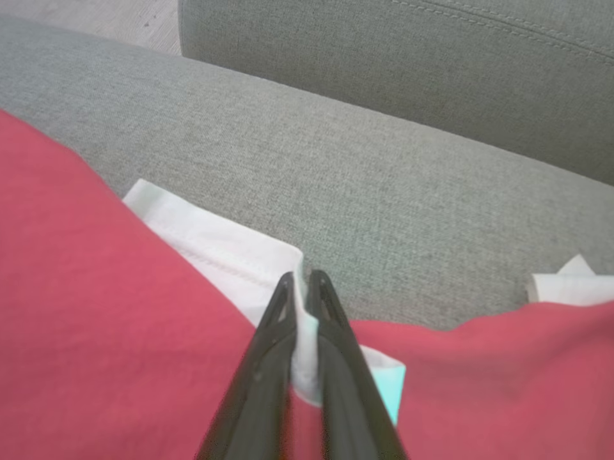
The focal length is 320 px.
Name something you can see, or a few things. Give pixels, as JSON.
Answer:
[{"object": "garment", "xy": [50, 269]}]

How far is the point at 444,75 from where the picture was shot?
27.2cm

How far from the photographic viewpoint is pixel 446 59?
0.870 feet

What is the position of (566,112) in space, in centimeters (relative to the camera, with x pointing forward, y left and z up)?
(26.4, -21.2, 9.6)

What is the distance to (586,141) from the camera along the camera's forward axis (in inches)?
10.71

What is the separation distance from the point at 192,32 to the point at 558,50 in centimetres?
31.6

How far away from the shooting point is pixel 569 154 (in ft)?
0.924

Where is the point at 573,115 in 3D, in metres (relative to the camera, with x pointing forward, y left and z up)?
(0.264, -0.218, 0.094)

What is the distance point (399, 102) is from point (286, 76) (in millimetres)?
106

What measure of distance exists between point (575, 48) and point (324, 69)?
193 mm

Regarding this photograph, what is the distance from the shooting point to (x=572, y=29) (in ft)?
0.777

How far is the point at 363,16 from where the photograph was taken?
0.866 feet

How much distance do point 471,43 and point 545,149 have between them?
11.5cm

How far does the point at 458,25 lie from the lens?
0.251 metres

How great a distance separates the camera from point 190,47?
1.075 ft
